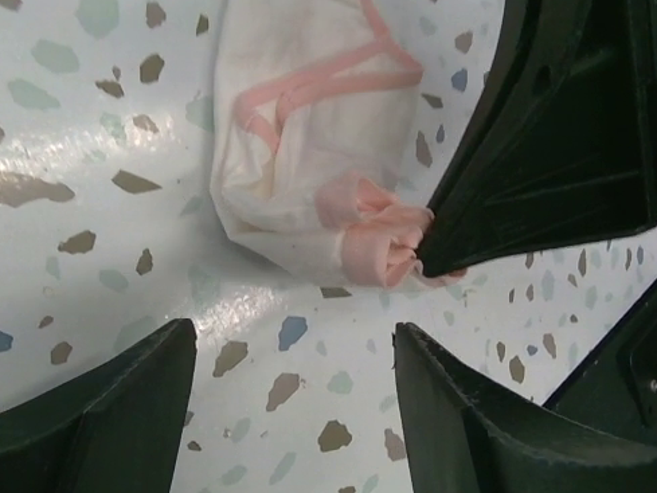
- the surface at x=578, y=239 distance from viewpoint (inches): 7.3
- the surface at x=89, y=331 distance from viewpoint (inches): 7.5
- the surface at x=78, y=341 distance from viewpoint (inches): 7.4
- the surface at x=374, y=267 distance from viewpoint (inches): 6.8
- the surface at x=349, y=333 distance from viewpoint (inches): 10.2
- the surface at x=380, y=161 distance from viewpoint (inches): 10.1
